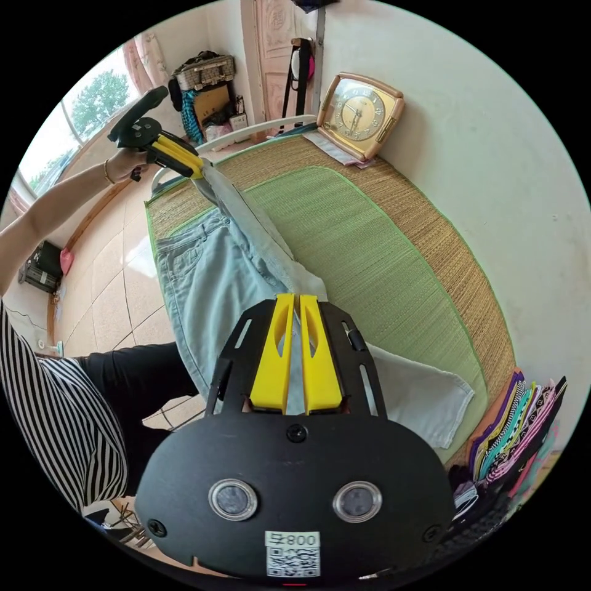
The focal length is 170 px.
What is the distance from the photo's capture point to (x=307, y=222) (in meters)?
0.36

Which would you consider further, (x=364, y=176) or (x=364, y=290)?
(x=364, y=176)

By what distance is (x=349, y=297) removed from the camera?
0.31 m

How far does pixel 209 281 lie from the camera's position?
0.987ft

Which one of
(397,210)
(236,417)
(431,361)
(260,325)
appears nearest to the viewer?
(236,417)

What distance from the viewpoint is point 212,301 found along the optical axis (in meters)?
0.29

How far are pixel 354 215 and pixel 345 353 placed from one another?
382mm

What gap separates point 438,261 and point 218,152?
1.53 meters

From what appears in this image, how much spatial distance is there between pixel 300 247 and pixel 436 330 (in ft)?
1.14

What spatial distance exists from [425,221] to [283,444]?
1.814 ft

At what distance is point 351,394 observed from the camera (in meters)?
0.06

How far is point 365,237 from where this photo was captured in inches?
13.88

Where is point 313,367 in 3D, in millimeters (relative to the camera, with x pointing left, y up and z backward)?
(-6, -30, -71)

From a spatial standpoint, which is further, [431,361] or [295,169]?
[295,169]

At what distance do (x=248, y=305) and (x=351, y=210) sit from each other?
0.32 metres

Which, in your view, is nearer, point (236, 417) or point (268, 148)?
point (236, 417)

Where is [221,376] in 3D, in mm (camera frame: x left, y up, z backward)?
(33, -33, -65)

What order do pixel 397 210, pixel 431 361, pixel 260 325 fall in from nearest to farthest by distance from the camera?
pixel 260 325 → pixel 431 361 → pixel 397 210

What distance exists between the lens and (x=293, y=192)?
15.05 inches

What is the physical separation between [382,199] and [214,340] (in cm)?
52.0

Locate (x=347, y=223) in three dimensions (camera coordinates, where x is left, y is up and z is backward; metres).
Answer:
(-0.110, 0.168, -0.360)

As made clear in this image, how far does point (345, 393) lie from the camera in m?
0.06

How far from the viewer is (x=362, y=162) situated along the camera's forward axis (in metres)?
0.42
